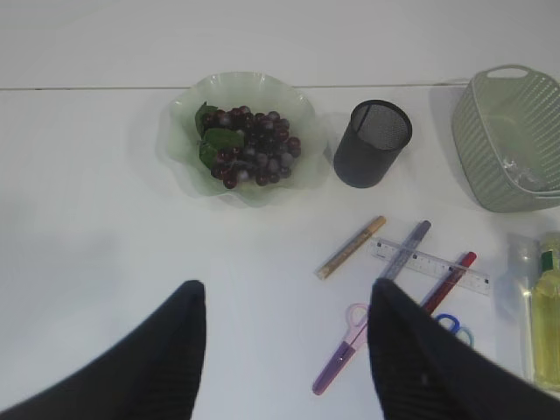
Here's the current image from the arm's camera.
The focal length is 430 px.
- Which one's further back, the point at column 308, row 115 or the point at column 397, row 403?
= point at column 308, row 115
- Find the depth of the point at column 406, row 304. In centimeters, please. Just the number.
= 10.2
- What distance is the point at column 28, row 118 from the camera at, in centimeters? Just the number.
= 61.2
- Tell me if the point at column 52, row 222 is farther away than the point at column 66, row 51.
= no
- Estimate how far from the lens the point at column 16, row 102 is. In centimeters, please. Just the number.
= 62.2
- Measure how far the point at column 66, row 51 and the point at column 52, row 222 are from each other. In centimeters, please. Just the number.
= 29.0
